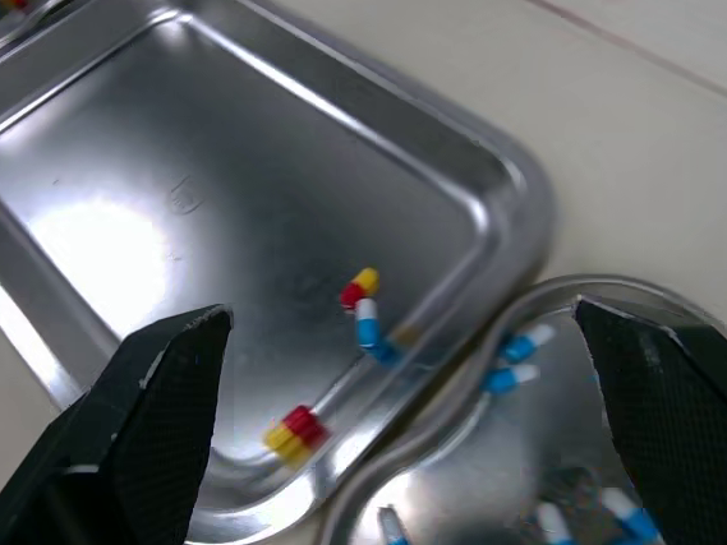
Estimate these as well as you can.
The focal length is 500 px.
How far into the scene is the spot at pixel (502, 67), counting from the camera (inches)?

10.6 inches

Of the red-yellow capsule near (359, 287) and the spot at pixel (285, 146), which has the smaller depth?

the red-yellow capsule near (359, 287)

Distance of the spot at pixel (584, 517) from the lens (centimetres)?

16.8 centimetres

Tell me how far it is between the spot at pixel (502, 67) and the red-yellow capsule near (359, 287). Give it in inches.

5.9 inches

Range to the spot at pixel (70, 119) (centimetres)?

28.8 centimetres

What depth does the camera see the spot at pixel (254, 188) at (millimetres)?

252 millimetres

